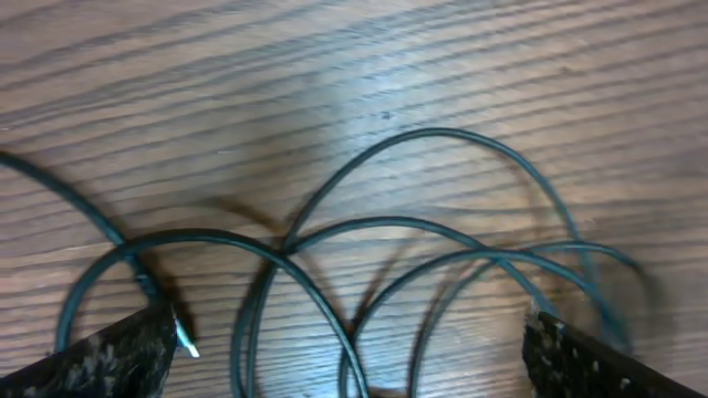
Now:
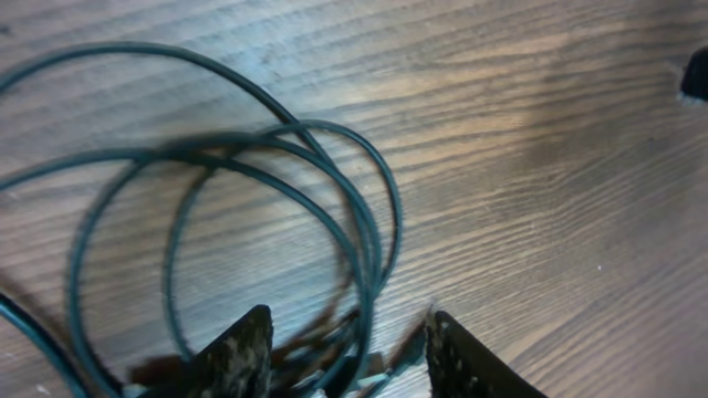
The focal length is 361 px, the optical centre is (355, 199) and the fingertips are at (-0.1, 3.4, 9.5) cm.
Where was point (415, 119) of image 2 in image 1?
[670, 220]
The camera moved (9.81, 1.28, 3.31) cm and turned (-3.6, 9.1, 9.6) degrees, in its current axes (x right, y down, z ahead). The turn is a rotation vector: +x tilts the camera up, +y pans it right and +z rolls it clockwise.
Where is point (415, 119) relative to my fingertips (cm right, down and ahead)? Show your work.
In image 1: (670, 220)
Lens distortion: small
Without the rotation = (670, 220) rotated by (3.6, -9.1, -9.6) degrees = (579, 154)
Disparity in x = 579 - 415 = 164 px
Pixels from centre = 579 - 355 = 224 px
Depth = (focal length * move right - pixels from centre * move ahead) / disparity = (361 * 9.81 - 224 * 3.31) / 164 = (3541.41 - 741.44) / 164 = 2799.97 / 164 = 17.1 cm
Right of the camera = (x - centre x) * depth / focal length = (415 - 355) * 17.1 / 361 = 2.8 cm
Down from the camera = (y - centre y) * depth / focal length = (119 - 199) * 17.1 / 361 = -3.8 cm
From the fingertips = (right, down, depth) - fingertips = (2.8, -3.8, 17.1) - (-0.1, 3.4, 9.5) = (2.9, -7.2, 7.6) cm
Would closing now pinch that exact spot? no
